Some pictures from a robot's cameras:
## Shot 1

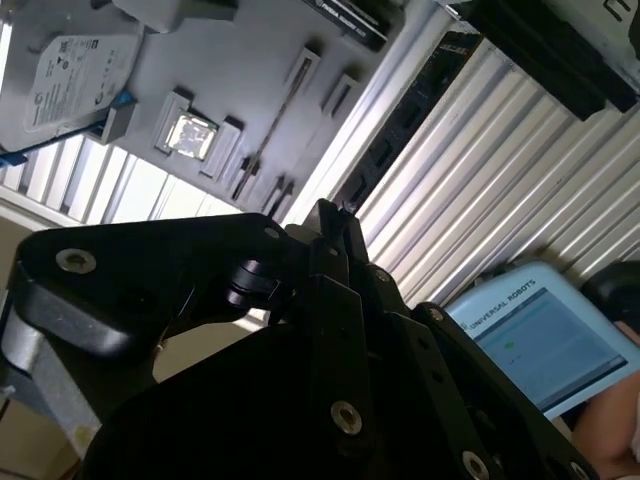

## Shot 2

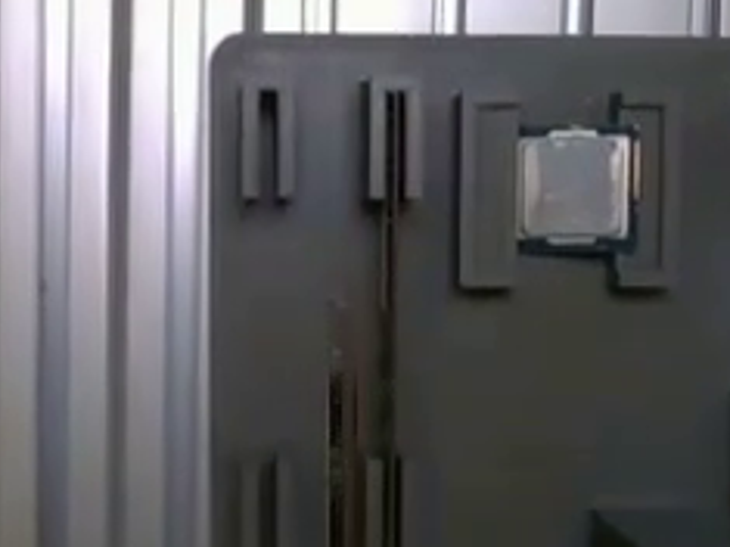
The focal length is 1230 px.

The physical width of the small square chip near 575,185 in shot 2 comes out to 3.5cm.
